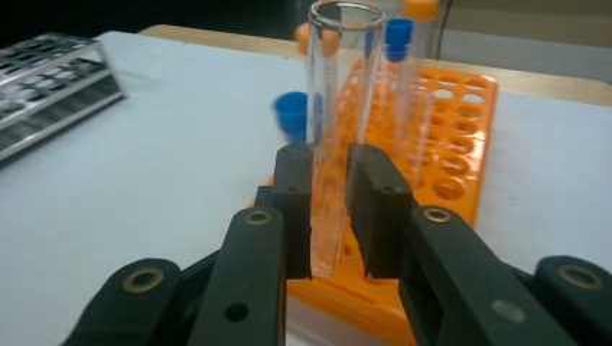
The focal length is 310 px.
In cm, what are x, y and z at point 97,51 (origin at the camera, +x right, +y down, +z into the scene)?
(-24.3, -14.2, 36.3)

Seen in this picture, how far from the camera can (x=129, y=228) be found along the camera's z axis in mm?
249

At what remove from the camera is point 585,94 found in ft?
1.192

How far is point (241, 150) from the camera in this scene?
31.0cm

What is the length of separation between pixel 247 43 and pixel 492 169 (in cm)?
45.3

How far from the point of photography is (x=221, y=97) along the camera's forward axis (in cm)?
38.8

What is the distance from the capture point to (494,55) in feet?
4.454

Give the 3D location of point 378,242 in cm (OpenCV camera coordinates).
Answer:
(1.8, 1.8, 7.8)

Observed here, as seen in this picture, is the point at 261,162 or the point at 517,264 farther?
the point at 261,162

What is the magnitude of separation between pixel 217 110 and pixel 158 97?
9.6 centimetres

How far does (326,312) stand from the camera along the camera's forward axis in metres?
0.179

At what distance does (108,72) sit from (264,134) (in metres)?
0.219

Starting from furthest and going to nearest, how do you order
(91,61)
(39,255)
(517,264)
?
(91,61), (39,255), (517,264)

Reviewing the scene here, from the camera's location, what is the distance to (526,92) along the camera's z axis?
1.232ft

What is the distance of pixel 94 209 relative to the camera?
0.267m

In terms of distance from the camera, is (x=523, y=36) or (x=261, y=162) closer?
(x=261, y=162)

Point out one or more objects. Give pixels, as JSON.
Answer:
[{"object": "clear uncapped tube", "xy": [334, 108]}]

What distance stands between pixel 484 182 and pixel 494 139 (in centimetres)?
6.1
